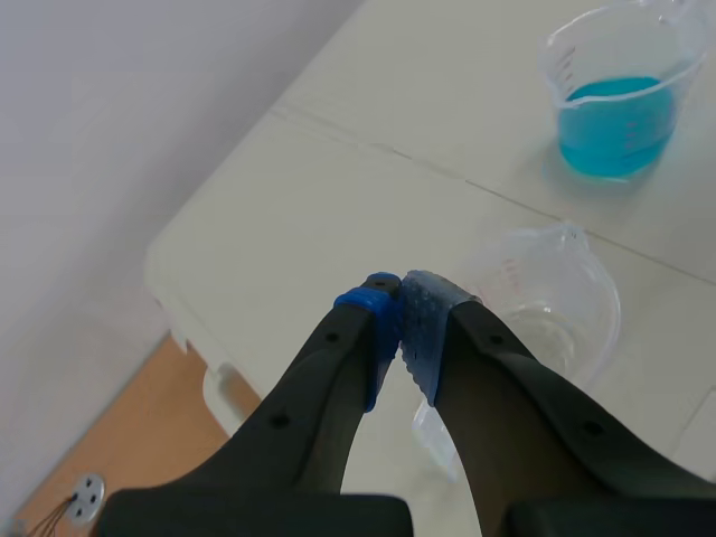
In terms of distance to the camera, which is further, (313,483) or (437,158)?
(437,158)

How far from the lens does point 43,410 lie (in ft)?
2.221

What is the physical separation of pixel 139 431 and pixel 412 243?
1.881ft

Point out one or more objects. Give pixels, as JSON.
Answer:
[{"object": "empty beaker", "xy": [554, 295]}, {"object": "blue beaker", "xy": [621, 94]}]

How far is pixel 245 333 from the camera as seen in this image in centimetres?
40.4

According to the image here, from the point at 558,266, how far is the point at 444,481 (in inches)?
5.98

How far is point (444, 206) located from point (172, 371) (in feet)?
1.819

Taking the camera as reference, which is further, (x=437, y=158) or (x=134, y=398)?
(x=134, y=398)

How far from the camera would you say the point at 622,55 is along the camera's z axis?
1.040 feet

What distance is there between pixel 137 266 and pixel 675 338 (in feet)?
2.238

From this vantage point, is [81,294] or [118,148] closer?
[118,148]

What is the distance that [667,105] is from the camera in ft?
0.892

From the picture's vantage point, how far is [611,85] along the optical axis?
0.334 metres

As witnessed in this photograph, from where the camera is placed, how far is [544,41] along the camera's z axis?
1.368 ft

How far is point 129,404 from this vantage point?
0.727 meters

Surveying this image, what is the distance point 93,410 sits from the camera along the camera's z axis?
2.421ft

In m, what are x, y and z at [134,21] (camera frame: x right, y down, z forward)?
(-0.278, -0.313, 0.534)

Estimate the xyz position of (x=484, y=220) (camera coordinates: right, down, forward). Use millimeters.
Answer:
(100, -45, 355)
